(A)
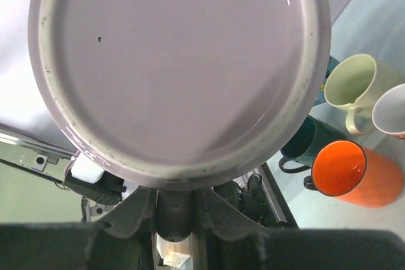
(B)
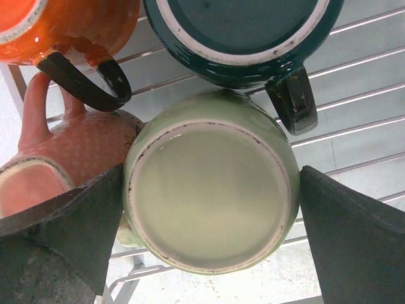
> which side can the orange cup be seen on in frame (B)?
Left
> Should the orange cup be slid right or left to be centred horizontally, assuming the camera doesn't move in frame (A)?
Left
